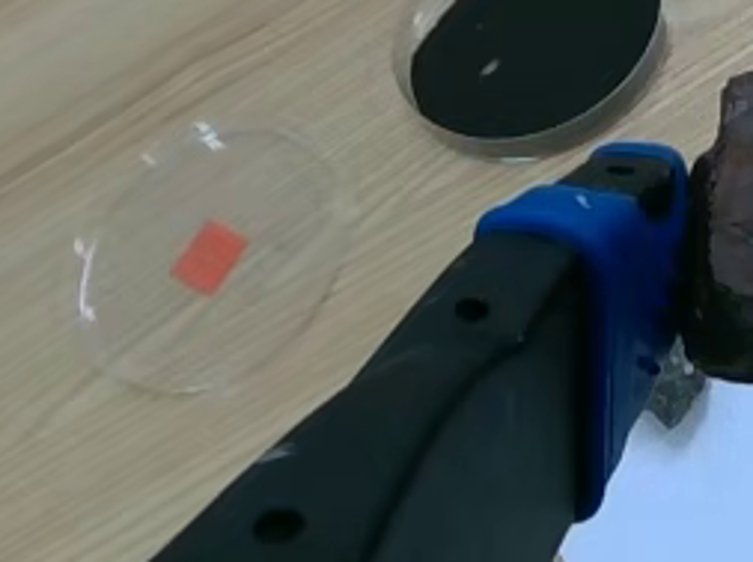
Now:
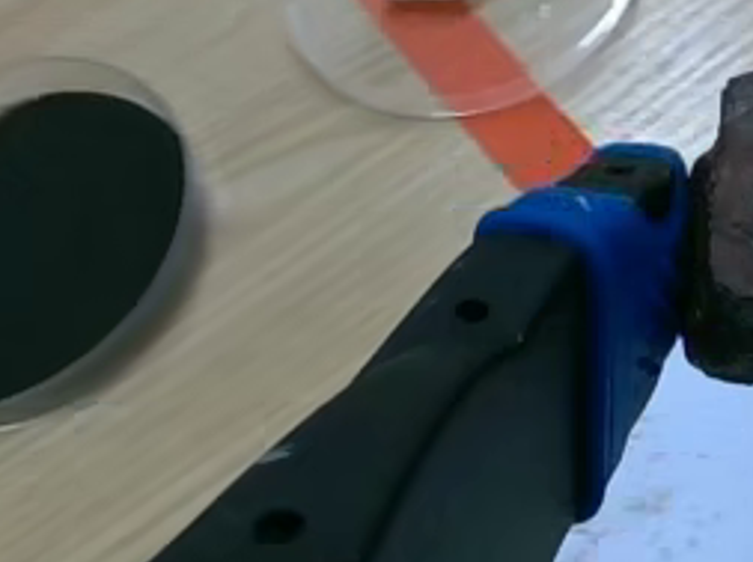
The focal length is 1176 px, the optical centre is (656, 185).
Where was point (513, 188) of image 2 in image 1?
out of view
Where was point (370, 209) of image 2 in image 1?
out of view
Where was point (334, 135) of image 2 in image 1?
out of view
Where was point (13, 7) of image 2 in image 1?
out of view
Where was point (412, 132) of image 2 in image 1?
out of view
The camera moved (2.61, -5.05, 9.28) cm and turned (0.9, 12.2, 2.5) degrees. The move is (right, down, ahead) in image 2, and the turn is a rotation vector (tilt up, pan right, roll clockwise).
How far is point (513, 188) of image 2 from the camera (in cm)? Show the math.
Same point in image 1: out of view, so can't triangulate
Depth ≈ 26.3 cm
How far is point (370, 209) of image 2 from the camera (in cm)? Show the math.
Same point in image 1: out of view, so can't triangulate
Depth ≈ 26.3 cm
